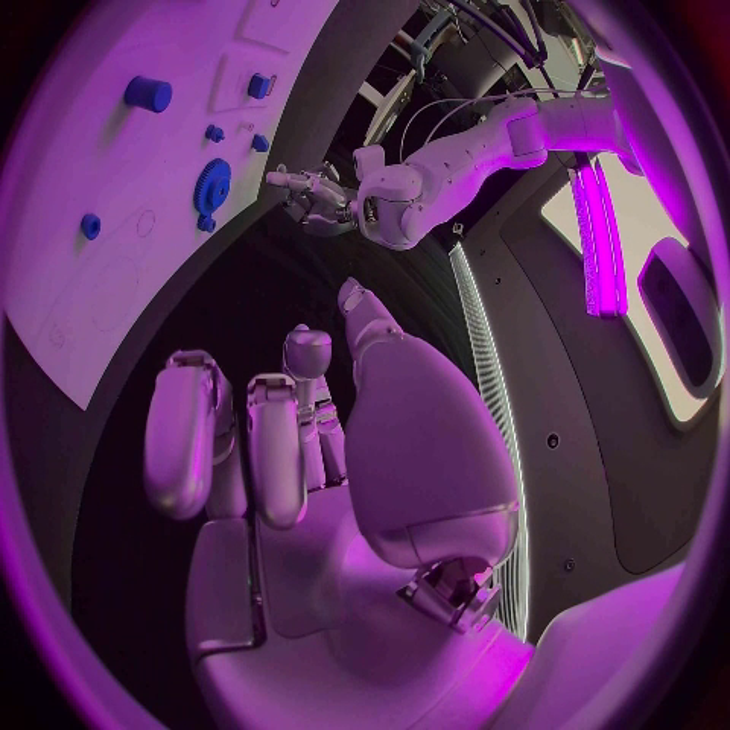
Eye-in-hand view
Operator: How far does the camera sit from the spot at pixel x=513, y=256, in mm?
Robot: 1670 millimetres or so.
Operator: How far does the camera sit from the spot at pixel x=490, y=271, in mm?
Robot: 1916 millimetres or so.
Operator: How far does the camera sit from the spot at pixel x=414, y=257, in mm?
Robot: 1812 millimetres or so.
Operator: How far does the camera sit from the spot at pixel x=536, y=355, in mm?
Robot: 1247 millimetres or so.
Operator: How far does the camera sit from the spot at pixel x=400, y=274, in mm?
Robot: 1506 millimetres or so.
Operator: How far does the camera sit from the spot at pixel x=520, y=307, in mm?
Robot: 1471 millimetres or so.
